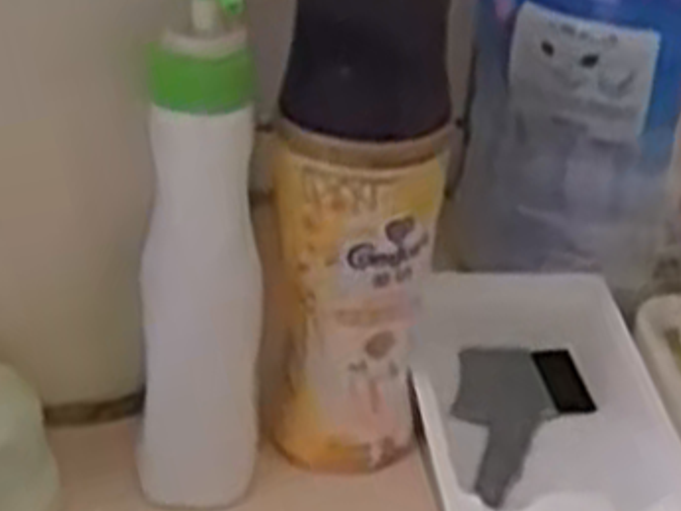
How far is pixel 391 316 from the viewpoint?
1.972 ft

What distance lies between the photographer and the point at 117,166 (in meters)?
0.592

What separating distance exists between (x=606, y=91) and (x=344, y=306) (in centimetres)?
16.0

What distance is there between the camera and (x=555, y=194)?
69.4 centimetres

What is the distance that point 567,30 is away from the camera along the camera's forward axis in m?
0.673

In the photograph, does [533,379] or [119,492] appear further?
[533,379]

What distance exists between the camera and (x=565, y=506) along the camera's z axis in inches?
22.56

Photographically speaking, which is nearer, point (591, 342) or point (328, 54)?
point (328, 54)

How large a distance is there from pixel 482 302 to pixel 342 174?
0.157 meters

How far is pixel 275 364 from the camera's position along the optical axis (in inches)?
24.62

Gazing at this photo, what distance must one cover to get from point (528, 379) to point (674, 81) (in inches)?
5.86

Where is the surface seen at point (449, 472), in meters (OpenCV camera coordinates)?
(0.040, 0.079, 0.576)

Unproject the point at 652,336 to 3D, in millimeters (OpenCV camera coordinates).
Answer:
(134, 35, 674)

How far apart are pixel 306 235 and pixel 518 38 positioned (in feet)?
0.559

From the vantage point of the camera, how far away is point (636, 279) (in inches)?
28.00

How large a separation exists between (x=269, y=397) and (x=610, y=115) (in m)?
0.188

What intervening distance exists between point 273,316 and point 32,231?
126mm

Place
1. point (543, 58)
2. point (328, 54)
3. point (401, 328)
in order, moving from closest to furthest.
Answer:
point (328, 54), point (401, 328), point (543, 58)

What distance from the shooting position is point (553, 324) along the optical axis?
2.313 ft

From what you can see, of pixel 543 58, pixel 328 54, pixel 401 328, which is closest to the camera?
pixel 328 54

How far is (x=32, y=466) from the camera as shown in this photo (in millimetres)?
575

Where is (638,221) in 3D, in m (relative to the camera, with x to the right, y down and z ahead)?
(0.131, -0.015, 0.689)

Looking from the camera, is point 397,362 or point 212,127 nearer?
point 212,127
